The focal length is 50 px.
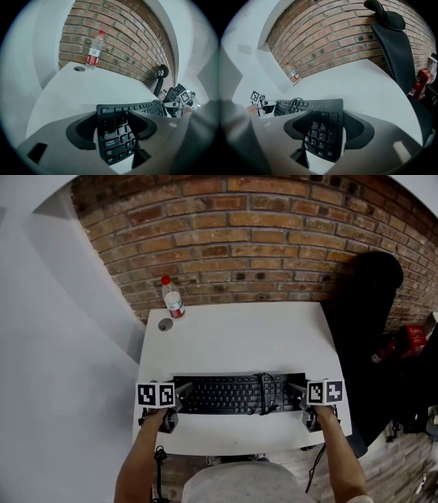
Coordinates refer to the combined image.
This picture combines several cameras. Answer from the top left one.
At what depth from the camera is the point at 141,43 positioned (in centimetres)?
31.9

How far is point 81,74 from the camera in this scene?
232 millimetres

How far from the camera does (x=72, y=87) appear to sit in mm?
156

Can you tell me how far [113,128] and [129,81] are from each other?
1.260 feet

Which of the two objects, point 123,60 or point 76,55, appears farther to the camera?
point 123,60

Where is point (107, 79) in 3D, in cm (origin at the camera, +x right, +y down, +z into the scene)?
(-1.6, -4.1, 29.1)

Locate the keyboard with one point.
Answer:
[118, 136]

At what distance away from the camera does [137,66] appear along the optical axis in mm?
467

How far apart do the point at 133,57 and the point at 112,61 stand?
7.44 inches

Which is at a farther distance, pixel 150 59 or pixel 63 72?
pixel 150 59

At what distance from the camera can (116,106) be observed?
0.110 metres

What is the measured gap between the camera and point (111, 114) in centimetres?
10.1

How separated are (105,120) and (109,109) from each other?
0.023m

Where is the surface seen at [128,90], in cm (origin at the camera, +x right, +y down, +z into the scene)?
(10.8, 1.9, 30.0)

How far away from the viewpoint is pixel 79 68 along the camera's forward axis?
264 mm

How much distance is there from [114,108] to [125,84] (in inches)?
10.45

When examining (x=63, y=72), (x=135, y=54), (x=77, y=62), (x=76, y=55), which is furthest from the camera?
(x=135, y=54)

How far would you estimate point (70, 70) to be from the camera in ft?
0.717
